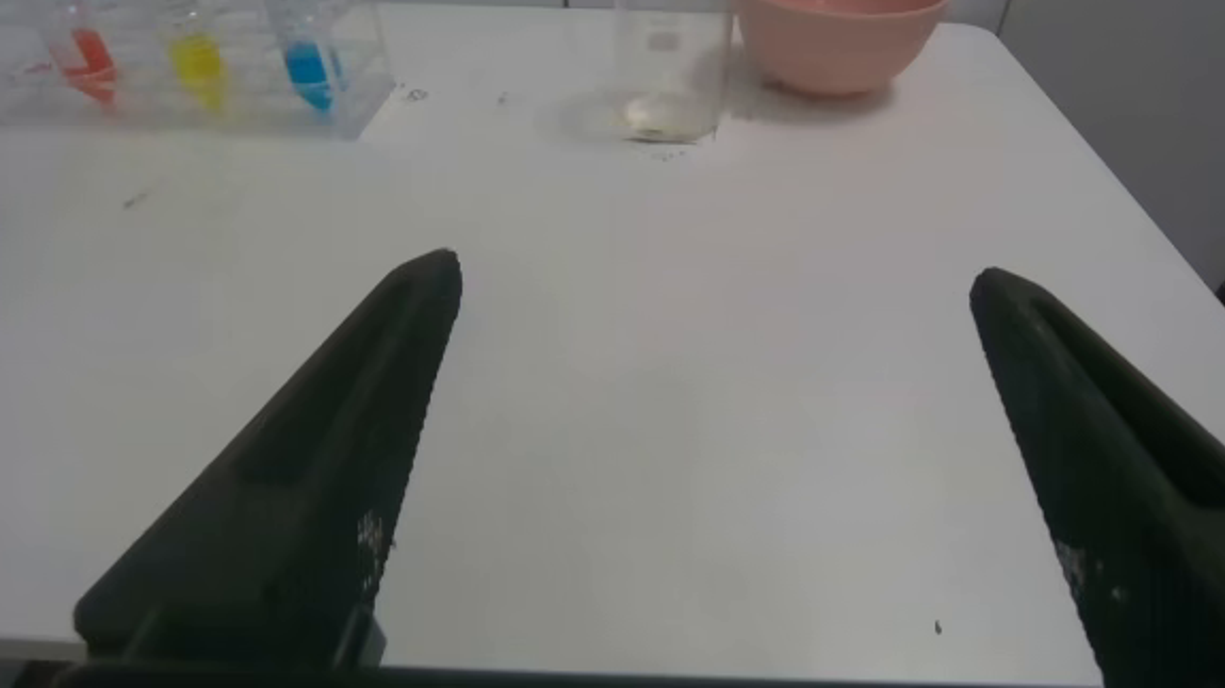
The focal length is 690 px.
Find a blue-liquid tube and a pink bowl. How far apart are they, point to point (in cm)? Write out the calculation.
Blue-liquid tube: pixel (295, 13), depth ≈ 40.6 cm
Pink bowl: pixel (859, 28), depth ≈ 42.6 cm
Gap across the image ≈ 33.9 cm
Depth gap = 42.6 - 40.6 = 2.0 cm
Straight-line distance = √(gap across the image² + depth gap²) = √(33.9² + 2.0²) = 34.0 cm
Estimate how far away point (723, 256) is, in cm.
36.0
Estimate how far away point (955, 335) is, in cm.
31.9
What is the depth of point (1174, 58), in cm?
65.8
